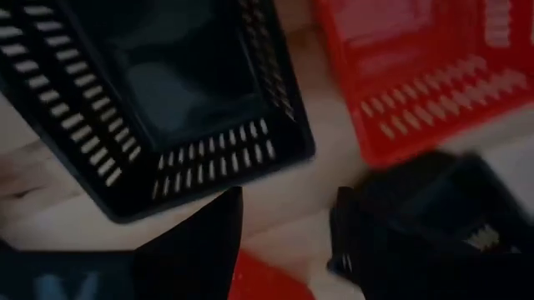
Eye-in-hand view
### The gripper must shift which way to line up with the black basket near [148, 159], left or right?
Left

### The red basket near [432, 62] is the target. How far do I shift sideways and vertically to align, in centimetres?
9.9 cm to the right, then 5.1 cm up

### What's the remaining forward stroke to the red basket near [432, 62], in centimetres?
About 9.2 cm

